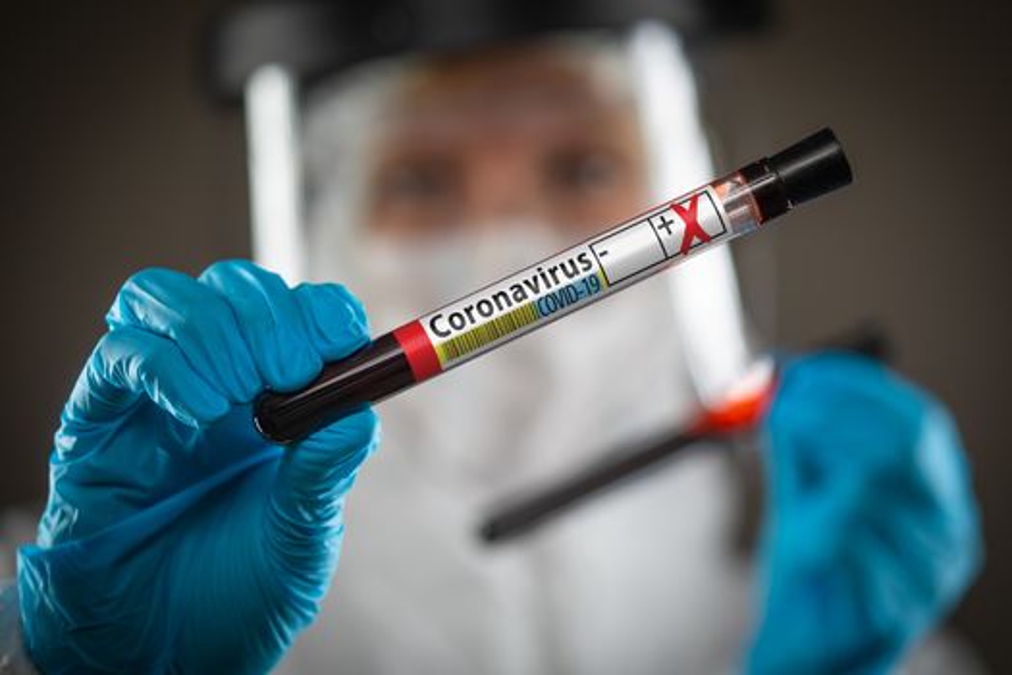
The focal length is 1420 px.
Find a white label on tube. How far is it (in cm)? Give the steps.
Pixel: (577, 276)
Endpoints: (434, 346), (723, 211)
Apparent span = √((723 − 434)² + (346 − 211)²) = 319 px
Physical span ≈ 6.2 cm
Depth = focal length × physical span / apparent span = 1420 × 6.2 / 319 = 27.6 cm
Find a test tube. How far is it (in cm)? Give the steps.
Pixel: (556, 286)
Endpoints: (261, 425), (839, 153)
Apparent span = √((839 − 261)² + (425 − 153)²) = 639 px
Physical span ≈ 12.5 cm
Depth = focal length × physical span / apparent span = 1420 × 12.5 / 639 = 27.8 cm
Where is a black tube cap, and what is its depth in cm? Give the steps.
Pixel: (812, 166)
Endpoints: (781, 180), (845, 155)
Apparent span = √((845 − 781)² + (180 − 155)²) = 69 px
Physical span ≈ 1.3 cm
Depth = focal length × physical span / apparent span = 1420 × 1.3 / 69 = 26.8 cm
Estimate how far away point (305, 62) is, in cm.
40.1
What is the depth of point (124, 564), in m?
0.299
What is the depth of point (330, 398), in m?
0.275
